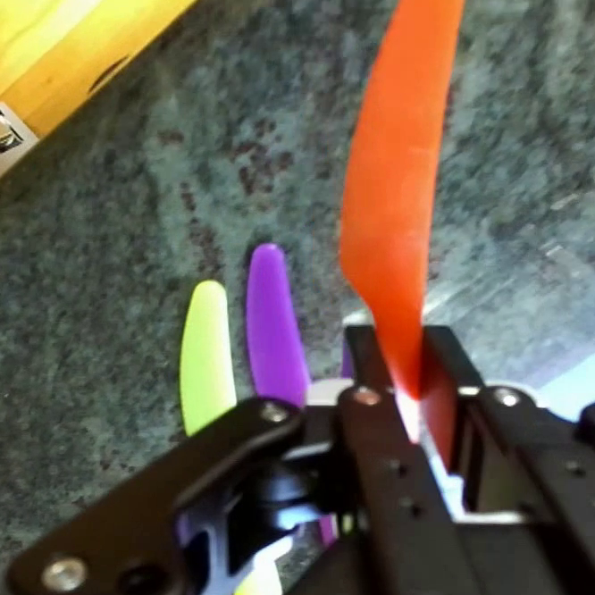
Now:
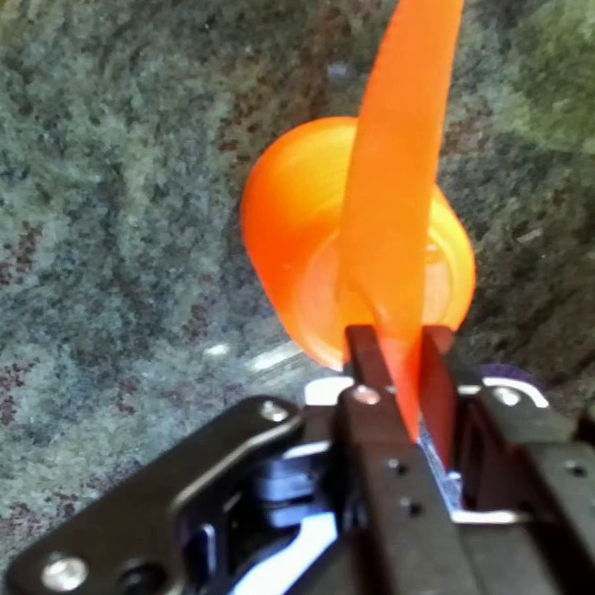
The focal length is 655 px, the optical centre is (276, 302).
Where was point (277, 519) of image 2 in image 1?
moved
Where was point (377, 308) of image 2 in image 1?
moved
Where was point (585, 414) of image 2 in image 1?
on the gripper
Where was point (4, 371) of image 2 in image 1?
hidden
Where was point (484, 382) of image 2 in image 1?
on the gripper
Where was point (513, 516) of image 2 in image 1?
on the gripper
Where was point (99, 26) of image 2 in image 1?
out of view
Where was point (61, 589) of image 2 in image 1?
on the gripper
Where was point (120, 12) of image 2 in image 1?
out of view
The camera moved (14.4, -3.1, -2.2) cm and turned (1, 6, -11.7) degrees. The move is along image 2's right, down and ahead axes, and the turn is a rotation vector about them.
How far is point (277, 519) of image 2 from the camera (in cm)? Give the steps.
Match in image 1: it moved, so can't triangulate
Depth by eye ≈ 12.1 cm
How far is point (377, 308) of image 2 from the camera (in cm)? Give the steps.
Match in image 1: it moved, so can't triangulate
Depth by eye ≈ 16.2 cm
